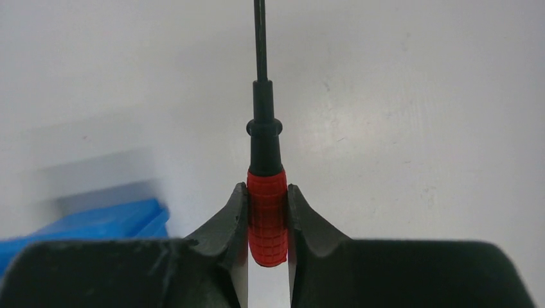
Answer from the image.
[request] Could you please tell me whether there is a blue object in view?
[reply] Yes, a blue object is partly visible at the left side of the photo.
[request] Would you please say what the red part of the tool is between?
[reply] The two dark gripper fingers
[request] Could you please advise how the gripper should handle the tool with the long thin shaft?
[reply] Keep a firm, steady grip on its handle so that it doesn't twist or slip, and avoid knocking the thin shaft.
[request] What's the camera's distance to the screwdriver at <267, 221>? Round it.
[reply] about 13 cm
